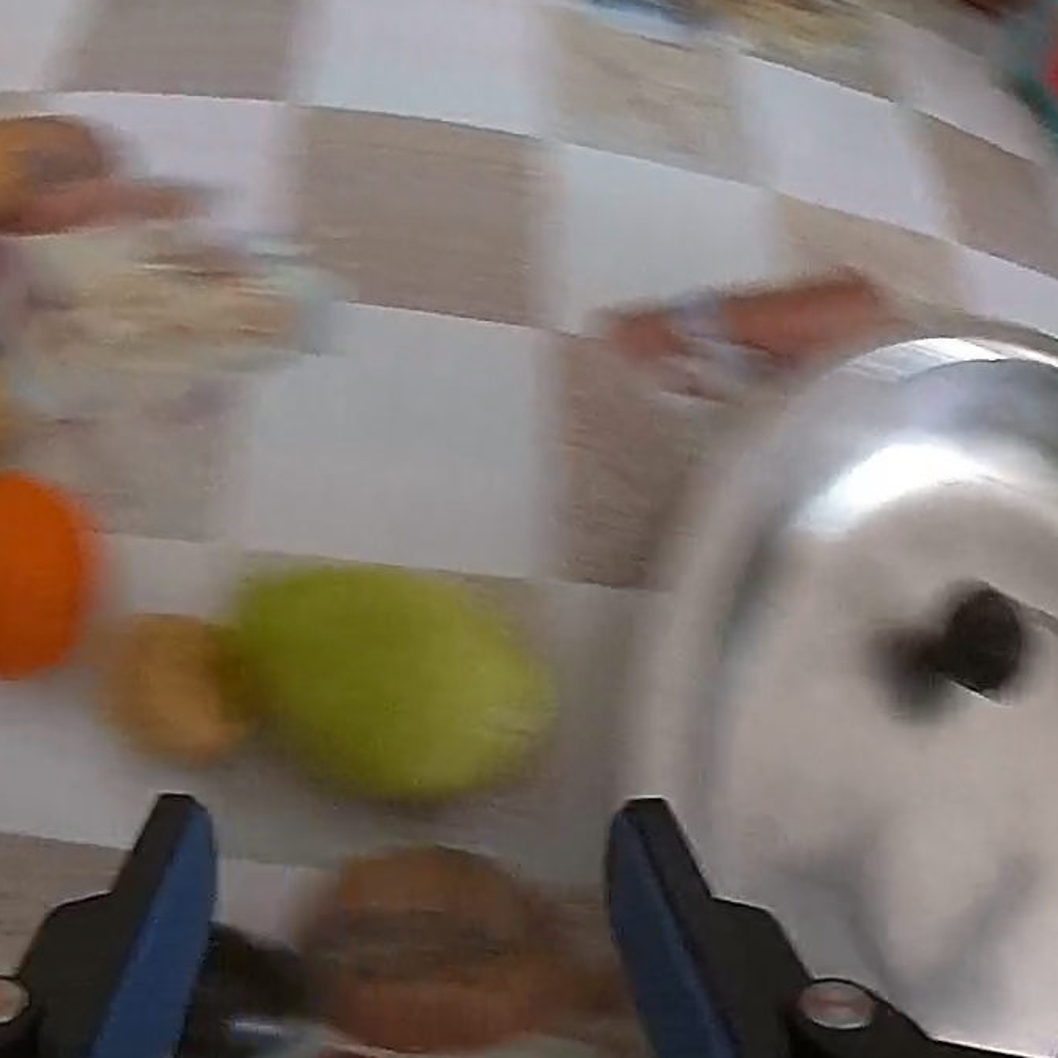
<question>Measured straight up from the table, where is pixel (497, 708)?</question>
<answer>It's 3.0 cm up.</answer>
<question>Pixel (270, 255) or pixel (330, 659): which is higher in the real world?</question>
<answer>It's pixel (330, 659).</answer>
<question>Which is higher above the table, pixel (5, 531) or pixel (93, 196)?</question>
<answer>It's pixel (5, 531).</answer>
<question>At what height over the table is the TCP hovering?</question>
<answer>The tips are 4.9 cm up.</answer>
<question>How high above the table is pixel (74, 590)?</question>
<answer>Its height is 2.4 cm.</answer>
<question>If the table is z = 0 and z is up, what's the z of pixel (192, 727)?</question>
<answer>Its height is 1.7 cm.</answer>
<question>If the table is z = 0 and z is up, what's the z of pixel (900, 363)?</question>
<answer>It's 3.2 cm up.</answer>
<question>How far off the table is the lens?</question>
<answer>It's 18.3 cm up.</answer>
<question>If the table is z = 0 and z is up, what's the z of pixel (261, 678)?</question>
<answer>Its height is 2.2 cm.</answer>
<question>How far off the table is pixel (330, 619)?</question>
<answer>It's 2.9 cm up.</answer>
